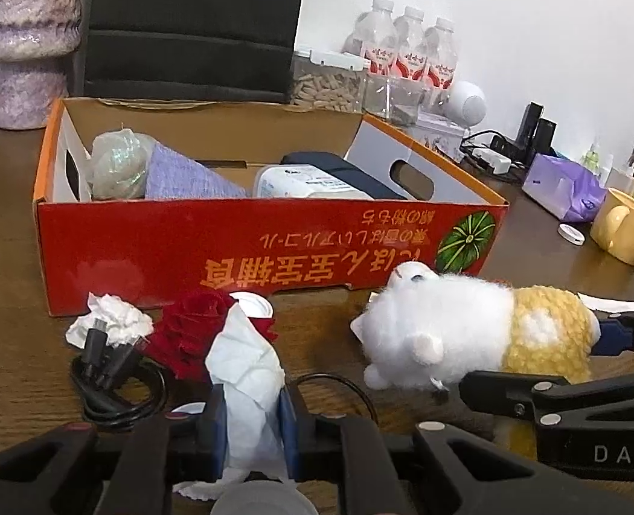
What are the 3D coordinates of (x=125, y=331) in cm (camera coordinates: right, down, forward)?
(-9.2, 3.5, 20.2)

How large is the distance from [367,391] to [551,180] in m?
0.546

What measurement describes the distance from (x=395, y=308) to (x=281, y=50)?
1.453 ft

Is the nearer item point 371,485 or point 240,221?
point 371,485

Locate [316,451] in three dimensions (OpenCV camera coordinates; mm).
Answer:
(1, 43, 95)

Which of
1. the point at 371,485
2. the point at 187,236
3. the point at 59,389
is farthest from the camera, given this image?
the point at 187,236

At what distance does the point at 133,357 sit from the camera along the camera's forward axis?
0.622 feet

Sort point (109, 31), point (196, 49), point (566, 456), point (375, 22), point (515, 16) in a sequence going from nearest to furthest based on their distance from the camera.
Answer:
point (566, 456), point (109, 31), point (196, 49), point (375, 22), point (515, 16)

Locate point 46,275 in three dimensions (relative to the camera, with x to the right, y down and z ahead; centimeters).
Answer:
(-13.8, 0.8, 20.1)

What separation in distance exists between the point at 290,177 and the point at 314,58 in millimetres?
282

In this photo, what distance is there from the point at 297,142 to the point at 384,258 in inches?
9.04

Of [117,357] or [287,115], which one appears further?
[287,115]

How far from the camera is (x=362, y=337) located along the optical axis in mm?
214

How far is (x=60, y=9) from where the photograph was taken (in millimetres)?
410

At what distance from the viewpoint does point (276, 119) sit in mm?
458

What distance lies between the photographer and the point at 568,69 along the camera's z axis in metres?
0.832

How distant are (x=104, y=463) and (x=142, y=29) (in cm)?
52.2

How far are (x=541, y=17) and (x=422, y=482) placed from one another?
3.150 ft

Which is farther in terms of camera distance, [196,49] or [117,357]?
[196,49]

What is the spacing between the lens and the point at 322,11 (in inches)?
24.65

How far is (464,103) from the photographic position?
71.9cm

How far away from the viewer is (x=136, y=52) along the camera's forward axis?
1.546 ft

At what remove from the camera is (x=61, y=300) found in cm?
21.4
